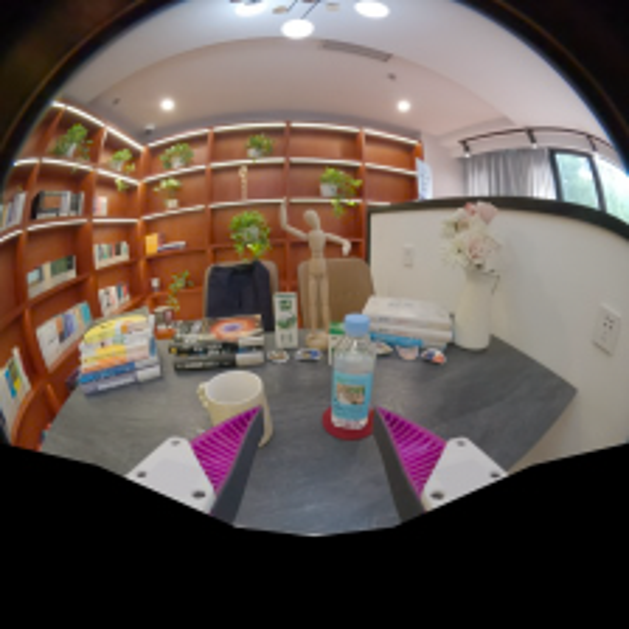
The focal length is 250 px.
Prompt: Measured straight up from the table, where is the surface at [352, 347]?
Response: Around 13.6 centimetres.

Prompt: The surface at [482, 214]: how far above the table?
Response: Around 34.7 centimetres.

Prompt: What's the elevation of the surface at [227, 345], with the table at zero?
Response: Around 3.4 centimetres.

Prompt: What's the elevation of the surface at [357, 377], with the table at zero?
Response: Around 9.9 centimetres.

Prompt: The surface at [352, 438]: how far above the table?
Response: Around 0.0 centimetres.

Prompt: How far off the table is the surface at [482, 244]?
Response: Around 26.8 centimetres.

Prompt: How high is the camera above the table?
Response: Around 27.5 centimetres.

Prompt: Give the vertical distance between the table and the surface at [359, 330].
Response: Around 15.7 centimetres.

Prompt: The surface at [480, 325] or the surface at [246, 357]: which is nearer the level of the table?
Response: The surface at [246, 357].

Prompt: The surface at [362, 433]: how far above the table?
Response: Around 0.0 centimetres.

